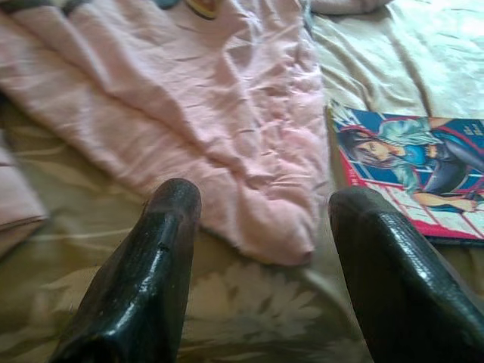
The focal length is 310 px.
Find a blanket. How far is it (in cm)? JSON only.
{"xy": [163, 94], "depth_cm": 24.0}
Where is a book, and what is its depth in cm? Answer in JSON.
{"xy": [422, 162], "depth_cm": 29.3}
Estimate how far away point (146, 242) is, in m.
0.063
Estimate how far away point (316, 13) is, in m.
0.475
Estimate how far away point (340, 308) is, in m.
0.232
